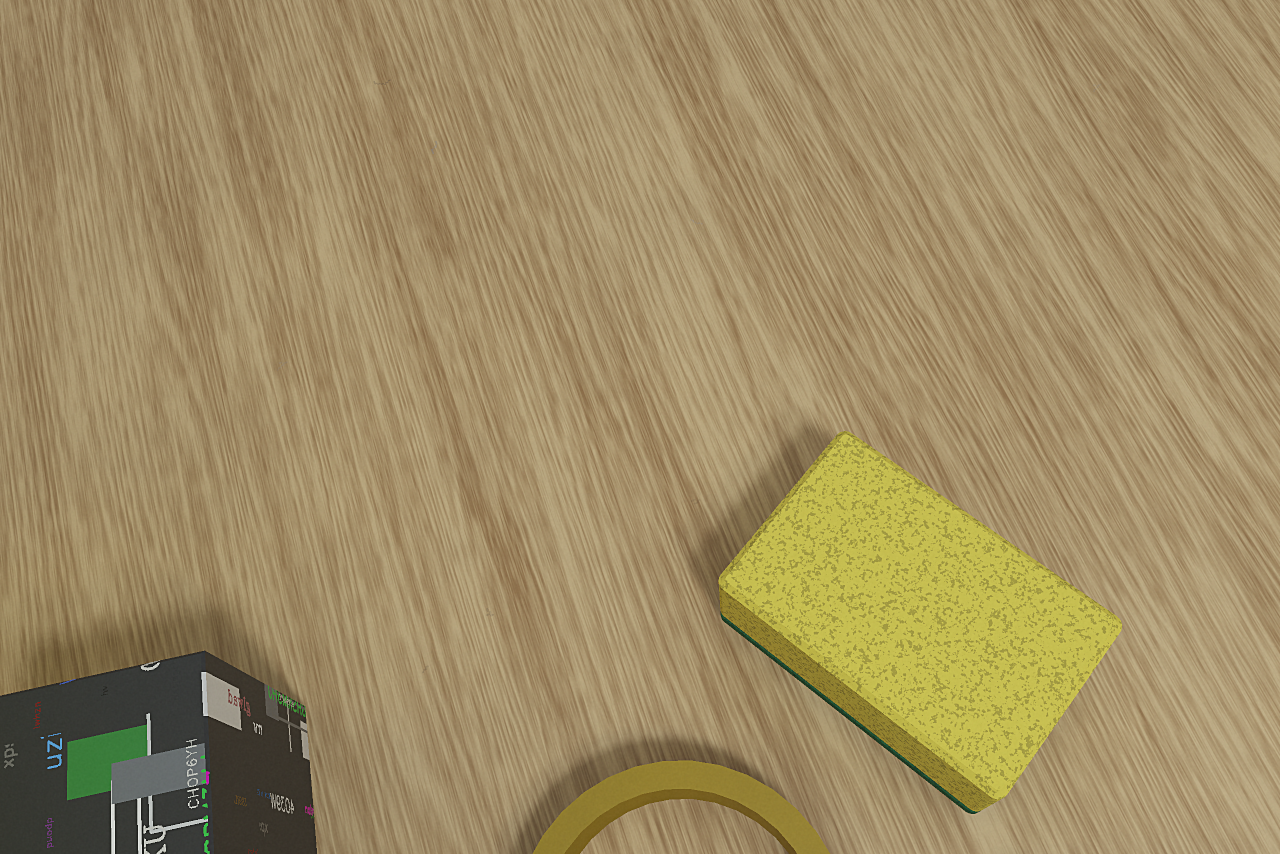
Work out how far point (x=7, y=720) is from the sponge @ (x=915, y=621). I need it in inches.
=> 9.3 inches
What depth would a depth sensor at the camera report for point (x=7, y=720)? I need it in inches.
=> 11.5 inches
Is point (x=1181, y=6) nearer the camera than point (x=979, y=676), or is it the reverse?
=> point (x=979, y=676)
Does the camera see point (x=957, y=762) at a greater distance than point (x=948, y=413)?
=> no
